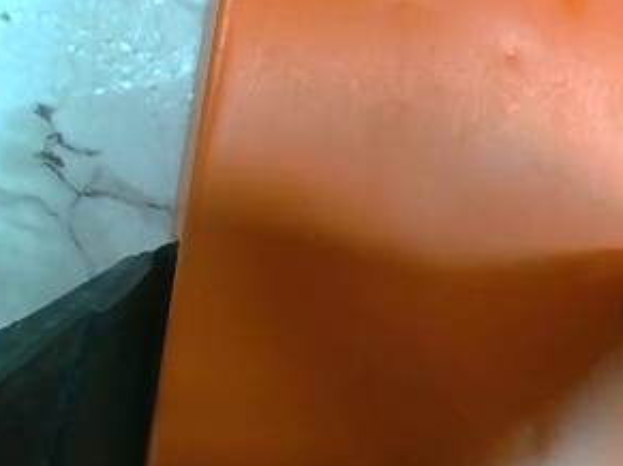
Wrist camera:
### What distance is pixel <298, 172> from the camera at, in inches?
5.0

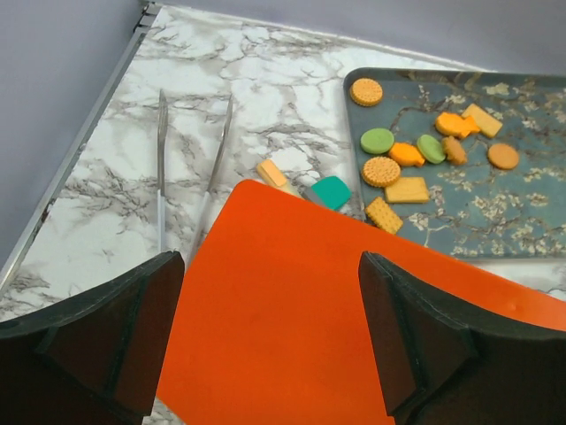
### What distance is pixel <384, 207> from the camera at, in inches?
16.9

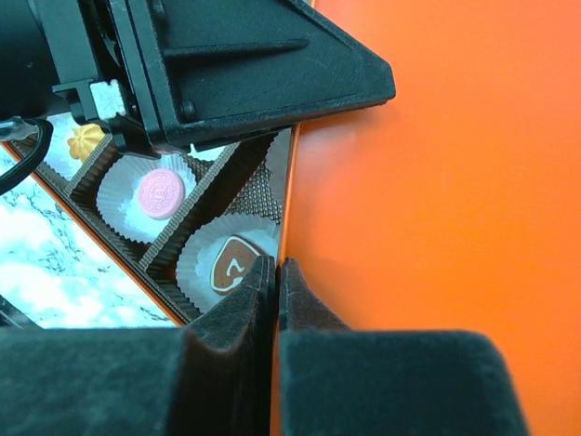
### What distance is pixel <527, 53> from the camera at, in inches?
6.0

